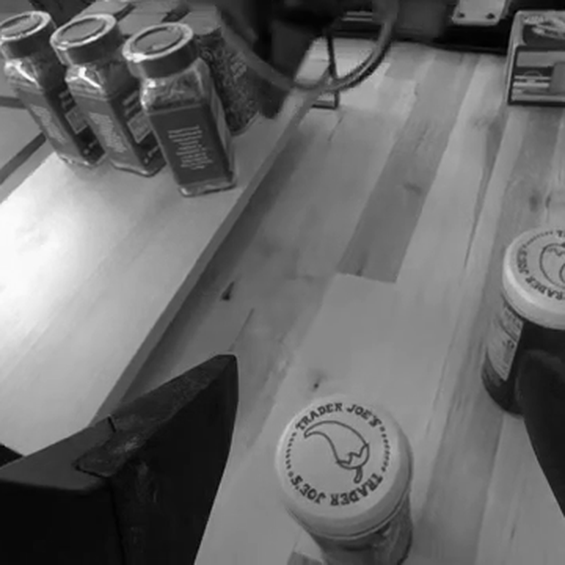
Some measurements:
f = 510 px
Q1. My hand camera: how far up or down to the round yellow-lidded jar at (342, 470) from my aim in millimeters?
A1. 62 millimeters down

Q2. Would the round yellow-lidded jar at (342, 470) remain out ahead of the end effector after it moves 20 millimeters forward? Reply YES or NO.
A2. YES

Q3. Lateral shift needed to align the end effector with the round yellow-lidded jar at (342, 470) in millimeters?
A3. 4 millimeters to the left

